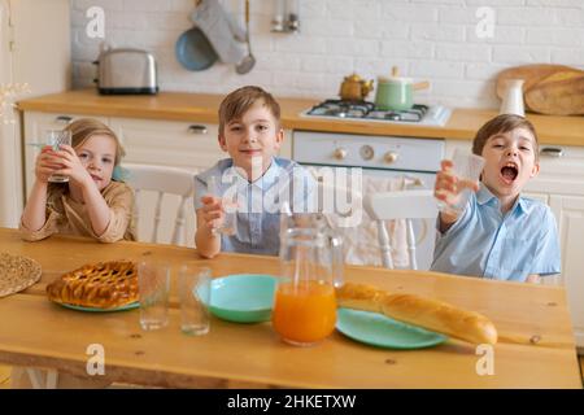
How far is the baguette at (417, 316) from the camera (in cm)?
162.3
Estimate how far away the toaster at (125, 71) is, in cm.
406.6
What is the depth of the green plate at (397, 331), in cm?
162.1
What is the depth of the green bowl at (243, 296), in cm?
179.1
